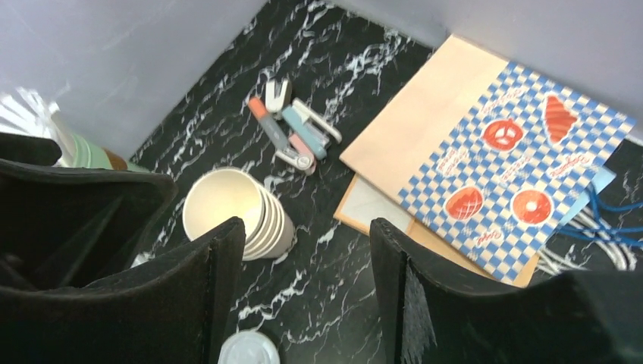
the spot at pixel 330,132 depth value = 20.0 in
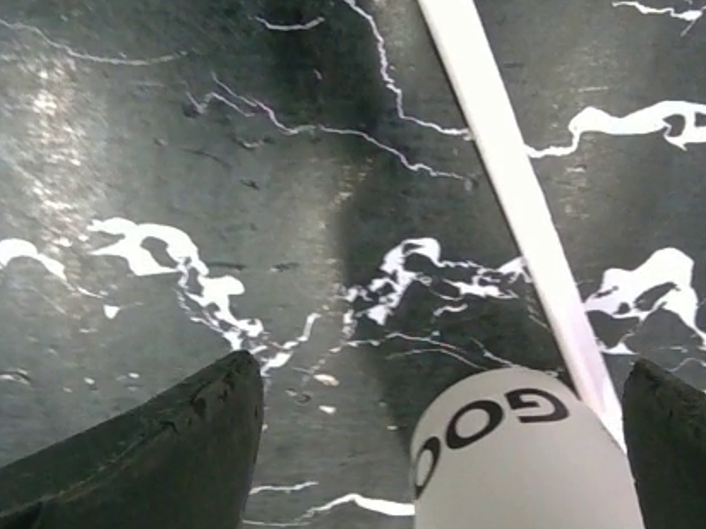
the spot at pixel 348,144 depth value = 7.8 in
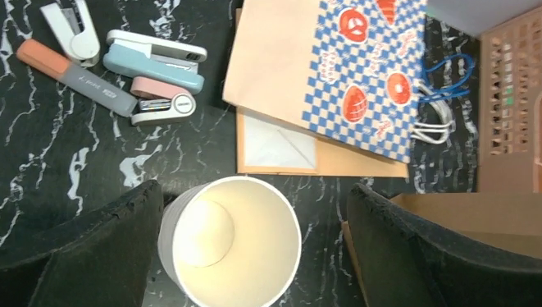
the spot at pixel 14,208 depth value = 12.6 in
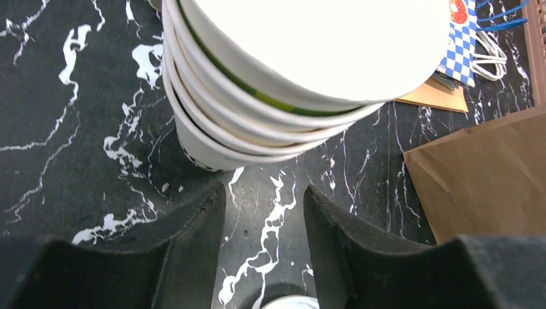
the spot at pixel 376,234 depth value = 3.3 in
